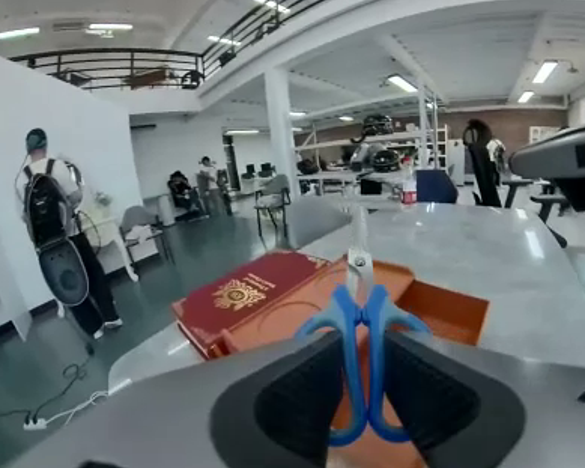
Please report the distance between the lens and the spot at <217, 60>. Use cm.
~413.6 cm
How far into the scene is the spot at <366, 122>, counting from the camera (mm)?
~2271 mm
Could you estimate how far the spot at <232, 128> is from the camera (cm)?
~565.4 cm
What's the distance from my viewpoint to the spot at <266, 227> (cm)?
~373.6 cm
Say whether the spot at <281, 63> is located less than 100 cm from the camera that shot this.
nope
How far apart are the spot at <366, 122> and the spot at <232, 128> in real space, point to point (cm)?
~437.3 cm
